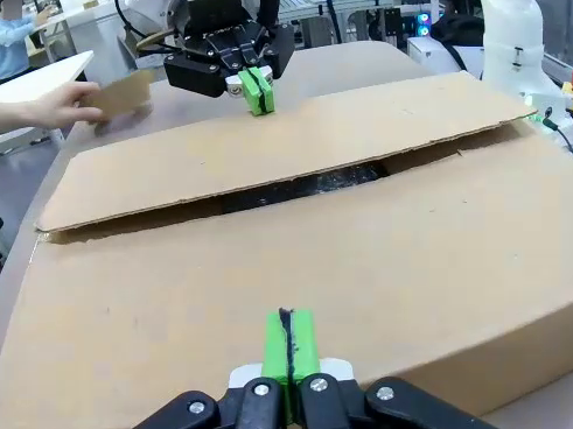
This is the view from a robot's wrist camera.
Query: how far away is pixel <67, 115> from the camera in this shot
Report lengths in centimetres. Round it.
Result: 56 cm
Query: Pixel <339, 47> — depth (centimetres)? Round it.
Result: 76 cm
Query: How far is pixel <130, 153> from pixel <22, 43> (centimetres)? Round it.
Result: 327 cm
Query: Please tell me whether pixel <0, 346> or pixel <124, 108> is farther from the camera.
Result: Pixel <124, 108>
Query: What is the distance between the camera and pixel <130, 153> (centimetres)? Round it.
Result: 30 cm
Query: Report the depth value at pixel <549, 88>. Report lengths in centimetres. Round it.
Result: 65 cm
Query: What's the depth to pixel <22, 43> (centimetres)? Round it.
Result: 263 cm
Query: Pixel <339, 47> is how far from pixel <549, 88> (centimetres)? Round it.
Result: 41 cm
